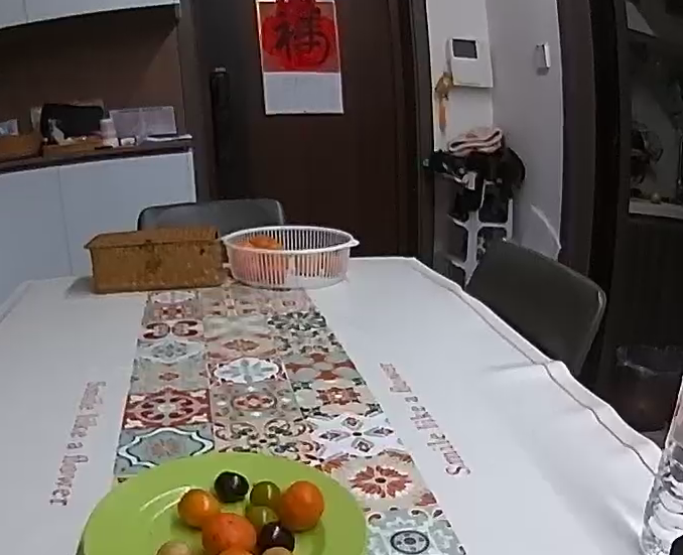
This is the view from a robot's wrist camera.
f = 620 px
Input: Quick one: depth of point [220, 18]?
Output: 2412 millimeters
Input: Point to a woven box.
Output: [157, 260]
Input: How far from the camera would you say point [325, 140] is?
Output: 2628 millimeters
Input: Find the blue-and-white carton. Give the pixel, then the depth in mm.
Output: The camera can't see the blue-and-white carton from here.
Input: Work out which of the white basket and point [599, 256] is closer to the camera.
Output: The white basket
